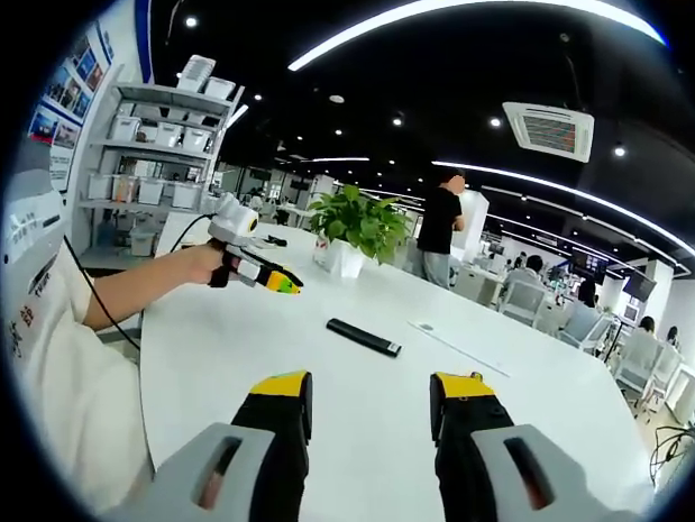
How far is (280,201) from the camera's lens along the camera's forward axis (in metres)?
5.40

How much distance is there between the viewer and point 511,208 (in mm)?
4791

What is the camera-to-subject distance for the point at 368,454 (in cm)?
18.4

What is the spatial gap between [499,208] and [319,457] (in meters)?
6.30

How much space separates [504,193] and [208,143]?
5.91 m

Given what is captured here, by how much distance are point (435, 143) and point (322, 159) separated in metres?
2.75

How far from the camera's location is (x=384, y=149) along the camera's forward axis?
4.74m

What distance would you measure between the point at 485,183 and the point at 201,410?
5.97 metres

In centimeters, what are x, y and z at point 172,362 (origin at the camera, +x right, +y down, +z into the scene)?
(-23.0, 12.6, 22.3)

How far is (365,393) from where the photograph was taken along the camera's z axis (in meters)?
0.29

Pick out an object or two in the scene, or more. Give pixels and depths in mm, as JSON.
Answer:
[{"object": "plant", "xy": [357, 225], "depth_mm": 770}, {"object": "remote", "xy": [364, 337], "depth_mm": 431}, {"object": "person", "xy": [441, 232], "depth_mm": 2107}]

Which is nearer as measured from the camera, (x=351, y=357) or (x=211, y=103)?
(x=351, y=357)

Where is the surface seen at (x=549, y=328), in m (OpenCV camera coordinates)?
(2.488, 0.820, 2.044)

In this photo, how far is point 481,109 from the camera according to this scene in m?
2.21

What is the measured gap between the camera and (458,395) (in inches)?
3.04

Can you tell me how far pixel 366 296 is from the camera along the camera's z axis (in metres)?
0.71

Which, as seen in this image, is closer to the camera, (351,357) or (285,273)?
(351,357)
